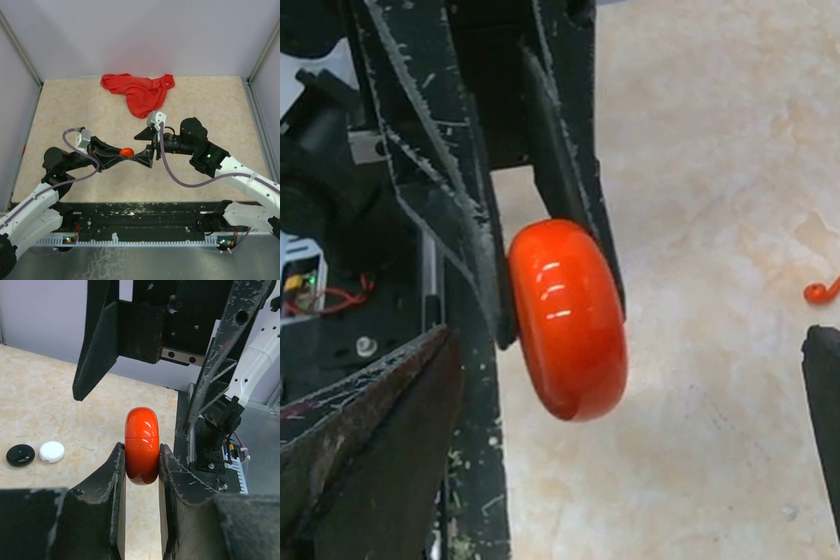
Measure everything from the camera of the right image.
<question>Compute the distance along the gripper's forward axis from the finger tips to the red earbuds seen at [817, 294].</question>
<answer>Along the gripper's pointing direction, the red earbuds seen at [817, 294] lies ahead of the fingertips by 7.7 in.</answer>
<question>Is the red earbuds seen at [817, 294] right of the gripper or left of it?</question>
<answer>To reach the red earbuds seen at [817, 294], the hand has to go right.</answer>
